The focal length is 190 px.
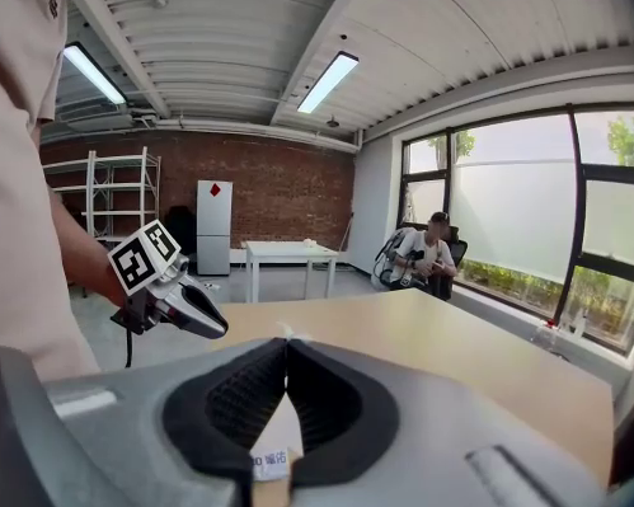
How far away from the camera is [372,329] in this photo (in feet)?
2.087

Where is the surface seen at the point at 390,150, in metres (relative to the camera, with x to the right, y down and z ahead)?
(1.431, -1.903, 3.282)

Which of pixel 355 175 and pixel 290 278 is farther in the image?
pixel 355 175

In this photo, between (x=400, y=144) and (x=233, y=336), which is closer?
(x=233, y=336)

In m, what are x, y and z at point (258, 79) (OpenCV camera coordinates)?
(-0.739, -2.454, 2.011)

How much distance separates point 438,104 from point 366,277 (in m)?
3.248

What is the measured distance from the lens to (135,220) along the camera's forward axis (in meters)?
2.594

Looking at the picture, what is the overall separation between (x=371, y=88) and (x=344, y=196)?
2.401m

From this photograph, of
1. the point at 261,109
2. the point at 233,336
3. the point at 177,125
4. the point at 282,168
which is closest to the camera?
the point at 233,336

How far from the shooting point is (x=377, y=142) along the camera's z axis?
354.5cm

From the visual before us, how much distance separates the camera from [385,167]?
344.7 centimetres

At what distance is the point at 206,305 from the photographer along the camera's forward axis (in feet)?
0.874

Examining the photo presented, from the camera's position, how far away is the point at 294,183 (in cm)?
383.6

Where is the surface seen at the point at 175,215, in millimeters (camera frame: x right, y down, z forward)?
(-2490, -669, 2804)

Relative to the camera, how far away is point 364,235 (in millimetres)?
4128

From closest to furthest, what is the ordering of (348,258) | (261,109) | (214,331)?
(214,331) → (261,109) → (348,258)

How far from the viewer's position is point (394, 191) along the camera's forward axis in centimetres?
343.2

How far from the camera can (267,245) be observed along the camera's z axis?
1.975m

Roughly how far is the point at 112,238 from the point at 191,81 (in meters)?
2.797

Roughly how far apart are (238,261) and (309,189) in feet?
7.019

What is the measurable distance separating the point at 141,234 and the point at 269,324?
1.651 feet

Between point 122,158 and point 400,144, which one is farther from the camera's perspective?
point 400,144

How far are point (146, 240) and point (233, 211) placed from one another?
12.005 ft
